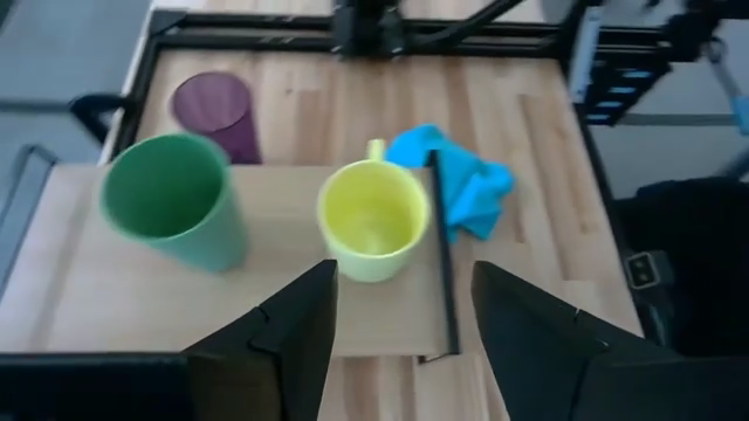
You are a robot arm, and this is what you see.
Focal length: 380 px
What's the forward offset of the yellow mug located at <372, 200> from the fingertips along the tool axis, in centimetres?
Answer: 23.1 centimetres
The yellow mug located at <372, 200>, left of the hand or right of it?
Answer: left
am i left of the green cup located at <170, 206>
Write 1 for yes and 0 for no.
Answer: 0
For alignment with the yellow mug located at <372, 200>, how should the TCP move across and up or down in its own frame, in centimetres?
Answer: left: 1.5 centimetres / down: 5.0 centimetres
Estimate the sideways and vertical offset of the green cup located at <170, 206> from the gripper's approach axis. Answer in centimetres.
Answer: left: 18.5 centimetres / down: 4.7 centimetres
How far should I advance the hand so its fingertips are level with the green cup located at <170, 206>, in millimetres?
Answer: 204 millimetres
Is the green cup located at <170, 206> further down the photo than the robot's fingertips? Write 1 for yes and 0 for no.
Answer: 0
